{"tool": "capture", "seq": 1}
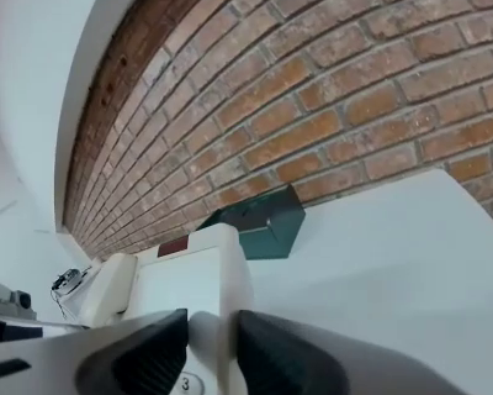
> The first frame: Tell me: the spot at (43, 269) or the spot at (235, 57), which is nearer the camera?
spot at (235, 57)
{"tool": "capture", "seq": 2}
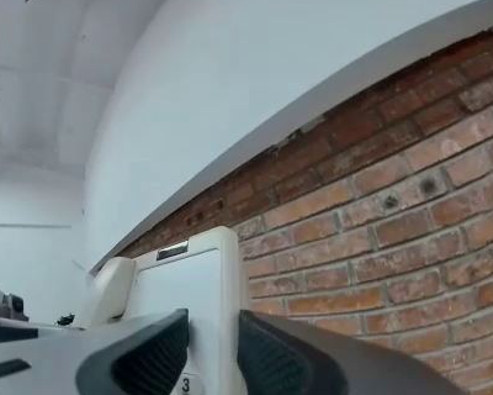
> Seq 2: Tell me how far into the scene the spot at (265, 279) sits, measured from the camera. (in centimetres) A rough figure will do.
50
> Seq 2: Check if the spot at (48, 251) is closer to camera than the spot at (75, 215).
yes
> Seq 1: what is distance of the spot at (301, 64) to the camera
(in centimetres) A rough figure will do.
33
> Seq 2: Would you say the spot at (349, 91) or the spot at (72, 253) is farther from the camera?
spot at (72, 253)
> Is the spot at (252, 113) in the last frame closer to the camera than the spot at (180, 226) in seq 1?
yes
